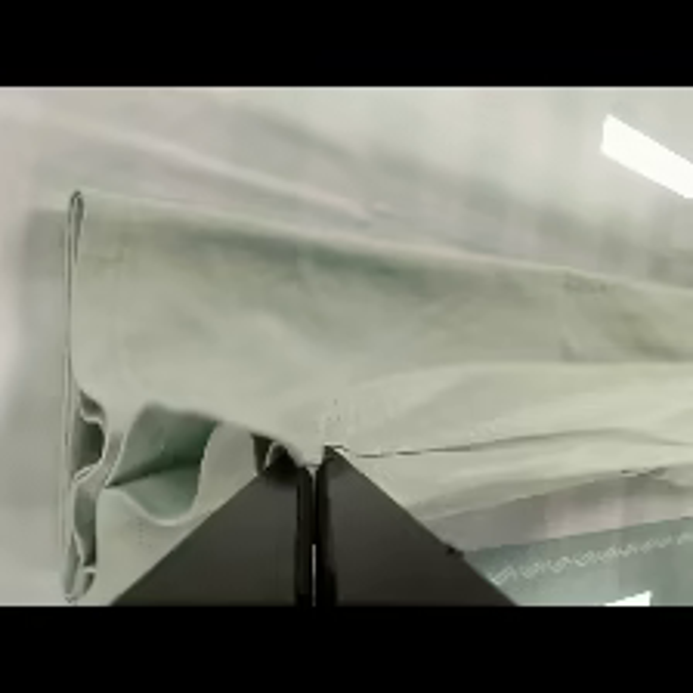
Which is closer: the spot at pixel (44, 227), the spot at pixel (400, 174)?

the spot at pixel (44, 227)

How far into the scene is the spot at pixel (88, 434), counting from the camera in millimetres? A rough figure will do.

258 mm

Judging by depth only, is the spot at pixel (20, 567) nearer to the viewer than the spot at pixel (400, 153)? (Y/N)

Y

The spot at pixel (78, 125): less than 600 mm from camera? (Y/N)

Y

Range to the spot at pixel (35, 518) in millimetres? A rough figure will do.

252 mm

